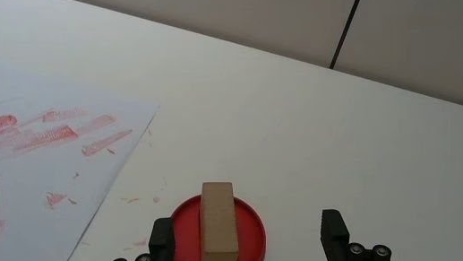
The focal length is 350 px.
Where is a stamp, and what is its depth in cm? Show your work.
Position in the image: (218, 227)
Opposite edges: (200, 229), (235, 228)
Apparent size = √((235 − 200)² + (229 − 228)²) = 35 px
Actual size ≈ 2.0 cm
Distance from the camera = focal length × actual size ÷ apparent size = 350 × 2.0 ÷ 35 = 20.0 cm
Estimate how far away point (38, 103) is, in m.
0.298
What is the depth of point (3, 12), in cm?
36.9
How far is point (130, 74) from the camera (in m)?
0.337
